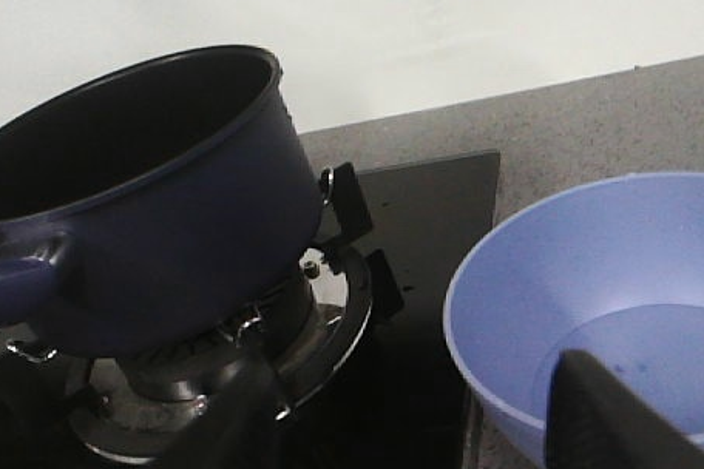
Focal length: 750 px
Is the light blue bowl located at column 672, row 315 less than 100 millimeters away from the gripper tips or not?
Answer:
No
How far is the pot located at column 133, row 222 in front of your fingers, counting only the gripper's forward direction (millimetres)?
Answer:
188
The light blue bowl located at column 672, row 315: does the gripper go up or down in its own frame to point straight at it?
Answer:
down
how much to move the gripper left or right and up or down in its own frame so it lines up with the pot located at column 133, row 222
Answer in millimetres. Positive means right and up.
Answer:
-112, -43
